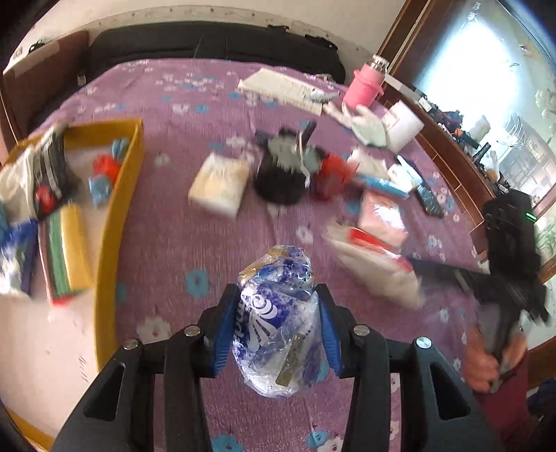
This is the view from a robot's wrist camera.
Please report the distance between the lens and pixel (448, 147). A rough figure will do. Around 72 cm
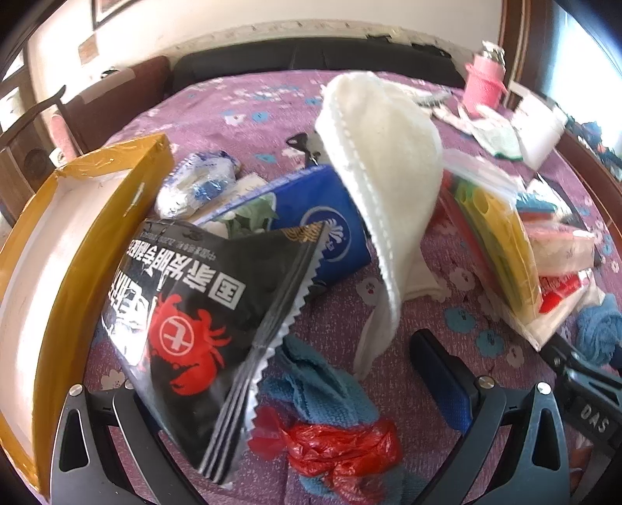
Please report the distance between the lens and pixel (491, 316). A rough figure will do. Around 11 cm
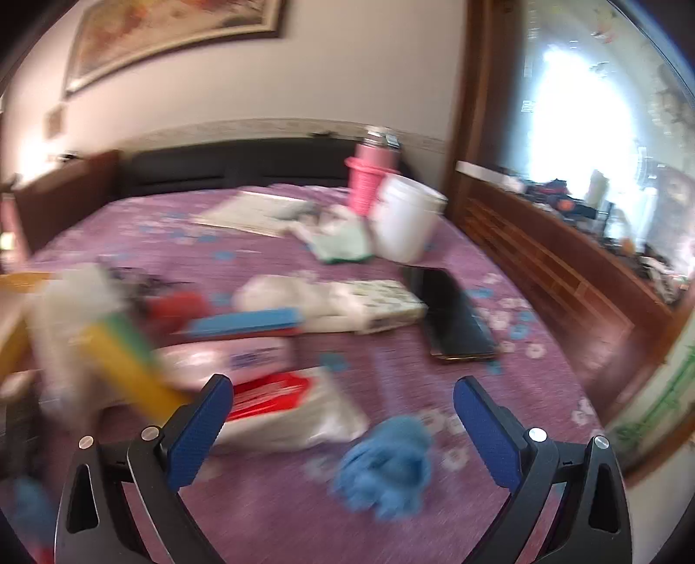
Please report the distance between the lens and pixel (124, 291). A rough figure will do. Around 17 cm
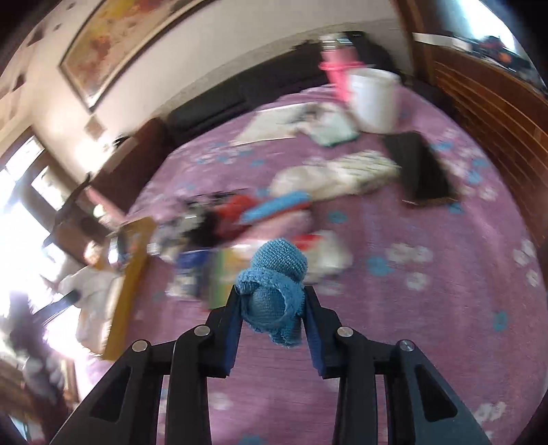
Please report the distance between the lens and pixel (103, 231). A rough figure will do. Around 82 cm
